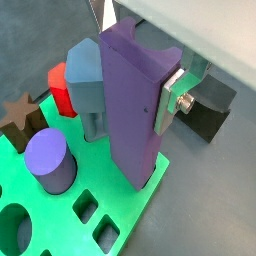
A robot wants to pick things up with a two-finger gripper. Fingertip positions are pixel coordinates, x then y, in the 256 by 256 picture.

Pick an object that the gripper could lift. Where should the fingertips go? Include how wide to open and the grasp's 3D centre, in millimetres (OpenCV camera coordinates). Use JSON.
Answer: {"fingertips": [[29, 187], [76, 143]], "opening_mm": 71, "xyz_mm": [-97, 36, 214]}

